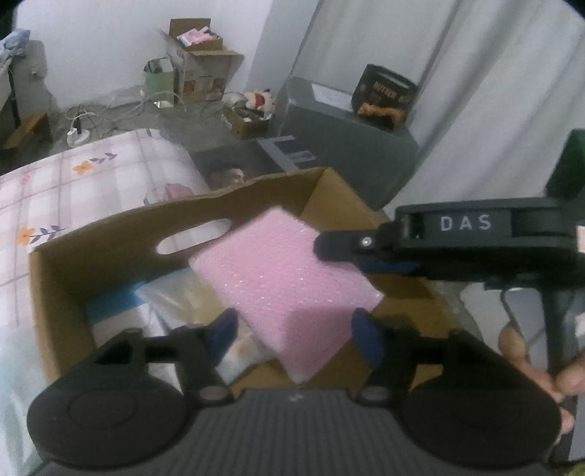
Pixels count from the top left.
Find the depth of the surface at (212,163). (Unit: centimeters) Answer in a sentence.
The surface at (212,163) sits 44.5 centimeters from the camera.
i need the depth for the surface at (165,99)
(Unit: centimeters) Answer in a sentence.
Along the camera's viewing axis, the surface at (165,99) is 121.2 centimeters out.
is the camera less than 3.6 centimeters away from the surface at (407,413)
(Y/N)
N.
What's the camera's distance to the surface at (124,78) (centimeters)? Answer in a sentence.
The depth of the surface at (124,78) is 115.5 centimeters.
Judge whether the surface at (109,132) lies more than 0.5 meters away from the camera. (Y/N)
Y.
